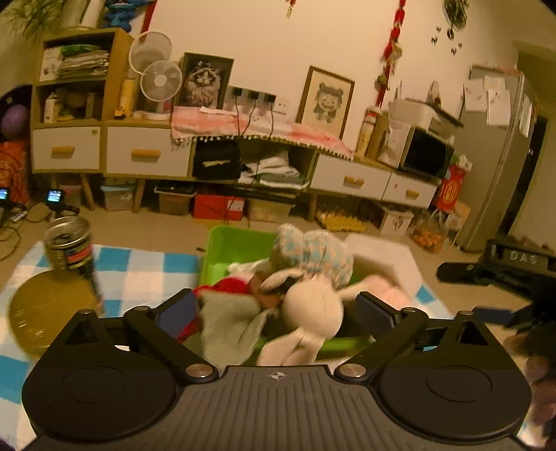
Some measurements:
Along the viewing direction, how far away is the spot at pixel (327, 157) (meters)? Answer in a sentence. Looking through the camera, the spot at pixel (327, 157) is about 1.139 meters away.
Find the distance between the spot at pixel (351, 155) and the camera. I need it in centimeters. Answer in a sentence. In camera coordinates, the spot at pixel (351, 155) has a depth of 119.3 centimeters.
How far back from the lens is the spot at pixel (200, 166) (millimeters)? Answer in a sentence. The camera sees the spot at pixel (200, 166) at a depth of 974 millimeters.
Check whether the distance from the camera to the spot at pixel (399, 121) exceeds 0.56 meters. Yes.
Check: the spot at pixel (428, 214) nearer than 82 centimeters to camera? No.
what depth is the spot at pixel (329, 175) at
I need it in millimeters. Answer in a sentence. The estimated depth of the spot at pixel (329, 175) from the camera is 1192 millimeters.
